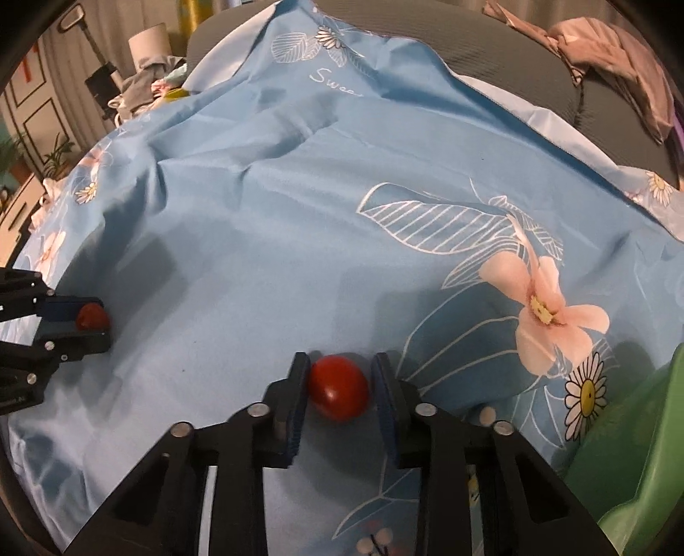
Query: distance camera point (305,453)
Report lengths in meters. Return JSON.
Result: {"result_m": 0.104}
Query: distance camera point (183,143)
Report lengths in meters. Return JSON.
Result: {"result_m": 0.229}
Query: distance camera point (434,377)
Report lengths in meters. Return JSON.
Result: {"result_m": 0.111}
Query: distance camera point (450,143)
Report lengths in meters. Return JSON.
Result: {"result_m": 0.230}
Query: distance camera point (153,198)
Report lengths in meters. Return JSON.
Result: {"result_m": 0.174}
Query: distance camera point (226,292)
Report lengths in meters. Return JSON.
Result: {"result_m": 0.144}
